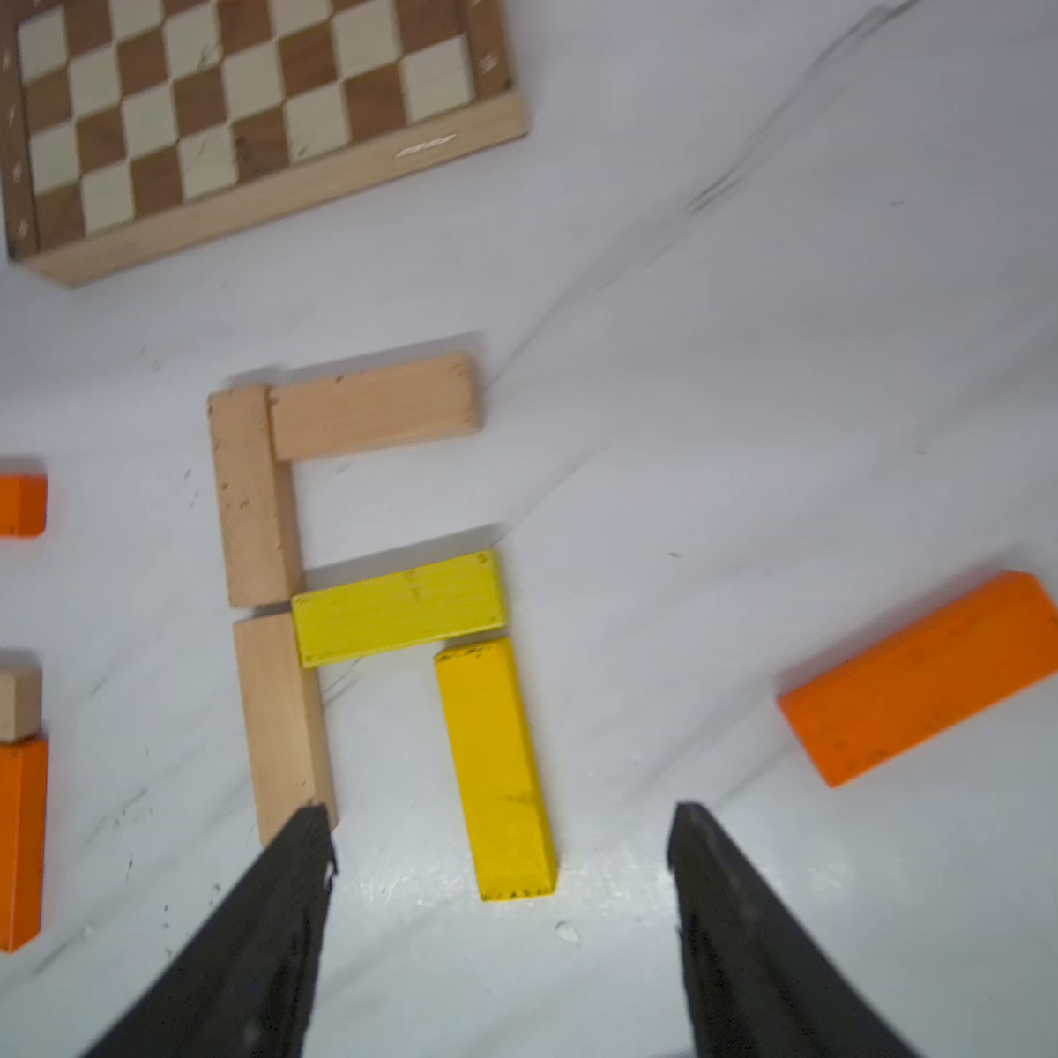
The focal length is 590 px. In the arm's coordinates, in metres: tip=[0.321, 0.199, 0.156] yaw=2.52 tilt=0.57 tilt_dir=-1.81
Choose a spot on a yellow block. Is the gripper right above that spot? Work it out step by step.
Yellow block: pixel (508, 824)
Going straight down, the gripper lands at: (583, 665)
Error right in the image: about -0.028 m
Error up in the image: about -0.056 m
Image right, in the arm's axes = (cos(yaw), sin(yaw)) = (cos(2.52), sin(2.52)) = (-0.813, 0.582)
Image up, in the arm's axes = (-sin(yaw), cos(yaw)) = (-0.582, -0.813)
Move = error right * image right + error up * image up = -0.028 * (-0.813, 0.582) + (-0.056) * (-0.582, -0.813) = (0.055, 0.029) m
Target = tip + move = (0.321, 0.199) + (0.055, 0.029) = (0.376, 0.228) m
Distance to move = sqrt(0.055^2 + 0.029^2) = 0.062 m
Lined up (within 0.02 m)? 0.062 >= 0.02, so no
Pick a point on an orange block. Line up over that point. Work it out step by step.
Orange block: pixel (984, 648)
Going straight down, the gripper lands at: (583, 665)
Error right in the image: about 0.133 m
Error up in the image: about 0.015 m
Image right, in the arm's axes = (cos(yaw), sin(yaw)) = (cos(2.52), sin(2.52)) = (-0.813, 0.582)
Image up, in the arm's axes = (-sin(yaw), cos(yaw)) = (-0.582, -0.813)
Move = error right * image right + error up * image up = 0.133 * (-0.813, 0.582) + 0.015 * (-0.582, -0.813) = (-0.117, 0.065) m
Target = tip + move = (0.321, 0.199) + (-0.117, 0.065) = (0.204, 0.264) m
Distance to move = sqrt((-0.117)^2 + 0.065^2) = 0.134 m
Lined up before moving (within 0.02 m)? 0.134 >= 0.02, so no
